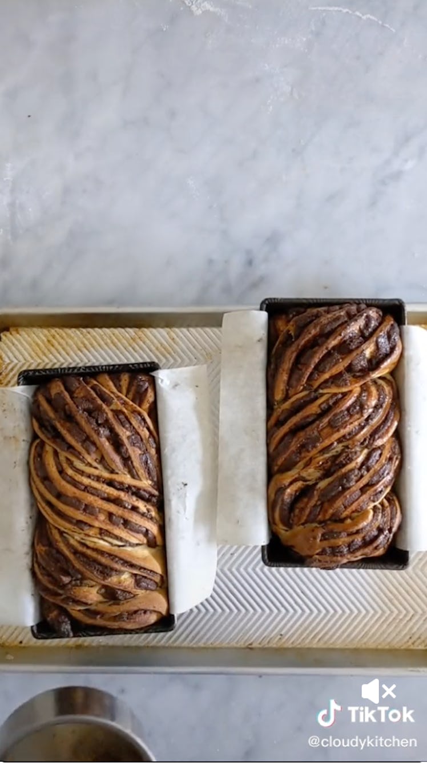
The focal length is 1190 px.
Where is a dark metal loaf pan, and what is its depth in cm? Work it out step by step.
Position in the image: (276, 546)
Endpoints: (333, 300), (339, 566)
Span in the image = √((339 - 333)² + (566 - 300)²) = 266 px
Real span ≈ 23.0 cm
Distance from the camera = focal length · real span / span in the image = 1190 · 23.0 / 266 = 102.9 cm
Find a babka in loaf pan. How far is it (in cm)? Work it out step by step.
Position in the image: (97, 501)
Endpoints: (90, 368), (104, 634)
Span in the image = √((104 - 90)² + (634 - 368)²) = 266 px
Real span ≈ 22.6 cm
Distance from the camera = focal length · real span / span in the image = 1190 · 22.6 / 266 = 101.1 cm
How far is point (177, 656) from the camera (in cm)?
109.5
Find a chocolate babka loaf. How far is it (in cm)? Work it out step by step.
Position in the image: (334, 432)
Endpoints: (331, 567), (334, 306)
Span in the image = √((334 - 331)² + (567 - 306)²) = 261 px
Real span ≈ 21.9 cm
Distance from the camera = focal length · real span / span in the image = 1190 · 21.9 / 261 = 99.9 cm
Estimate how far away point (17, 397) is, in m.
1.03
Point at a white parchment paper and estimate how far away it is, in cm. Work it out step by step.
Position in the image: (188, 483)
Endpoints: (183, 369), (192, 605)
Span in the image = √((192 - 183)² + (605 - 369)²) = 236 px
Real span ≈ 20.7 cm
Distance from the camera = focal length · real span / span in the image = 1190 · 20.7 / 236 = 104.4 cm
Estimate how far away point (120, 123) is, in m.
1.18
